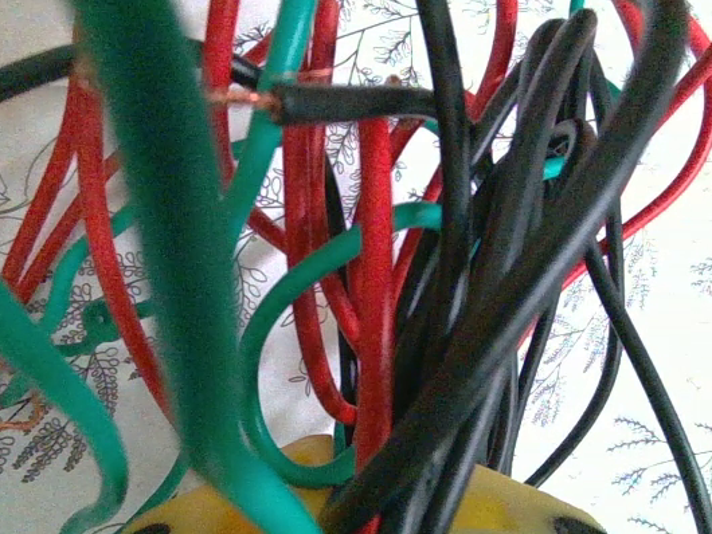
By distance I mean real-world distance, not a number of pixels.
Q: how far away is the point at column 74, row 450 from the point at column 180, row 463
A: Around 2.1cm, point to point.
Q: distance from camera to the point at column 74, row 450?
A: About 10.5cm from the camera.
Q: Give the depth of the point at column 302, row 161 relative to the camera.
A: It's 7.8cm away.
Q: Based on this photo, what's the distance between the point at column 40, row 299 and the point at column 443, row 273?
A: They're about 8.9cm apart.
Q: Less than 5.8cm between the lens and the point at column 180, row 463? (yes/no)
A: No.
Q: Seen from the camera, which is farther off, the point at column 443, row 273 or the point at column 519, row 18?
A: The point at column 519, row 18, it's more distant.
